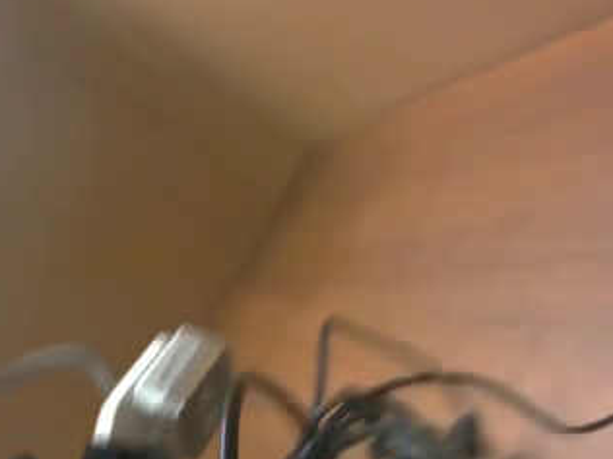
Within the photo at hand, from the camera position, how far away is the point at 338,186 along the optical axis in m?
0.819

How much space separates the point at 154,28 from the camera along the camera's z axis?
90.3 centimetres

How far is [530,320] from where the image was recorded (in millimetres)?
411

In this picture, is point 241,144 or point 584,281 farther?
point 241,144

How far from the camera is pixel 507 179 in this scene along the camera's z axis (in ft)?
1.719

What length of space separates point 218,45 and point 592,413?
0.685 meters

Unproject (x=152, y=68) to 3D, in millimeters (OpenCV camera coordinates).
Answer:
(-237, -246, 947)

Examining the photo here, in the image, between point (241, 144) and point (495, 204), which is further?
point (241, 144)

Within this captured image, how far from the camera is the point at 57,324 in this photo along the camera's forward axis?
2.819 ft

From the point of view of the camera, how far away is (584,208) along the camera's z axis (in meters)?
0.433

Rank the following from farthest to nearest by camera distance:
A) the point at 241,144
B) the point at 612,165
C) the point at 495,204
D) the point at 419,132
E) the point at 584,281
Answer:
the point at 241,144 → the point at 419,132 → the point at 495,204 → the point at 612,165 → the point at 584,281

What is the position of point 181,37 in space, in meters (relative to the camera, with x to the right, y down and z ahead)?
(-0.180, -0.273, 0.890)

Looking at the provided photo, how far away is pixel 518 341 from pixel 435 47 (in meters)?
0.372

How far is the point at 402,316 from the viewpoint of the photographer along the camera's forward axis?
530mm

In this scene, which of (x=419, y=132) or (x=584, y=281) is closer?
(x=584, y=281)

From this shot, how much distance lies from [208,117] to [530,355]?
69.1cm

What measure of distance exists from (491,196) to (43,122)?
651 mm

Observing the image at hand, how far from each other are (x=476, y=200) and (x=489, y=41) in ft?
0.597

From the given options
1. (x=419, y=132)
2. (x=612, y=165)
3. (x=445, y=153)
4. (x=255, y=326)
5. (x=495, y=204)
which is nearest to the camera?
(x=612, y=165)

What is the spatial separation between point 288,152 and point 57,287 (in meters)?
0.412

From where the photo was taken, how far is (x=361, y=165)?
31.33 inches

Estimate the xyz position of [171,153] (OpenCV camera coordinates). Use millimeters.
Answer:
(-207, -115, 946)

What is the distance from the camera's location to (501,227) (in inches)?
19.32
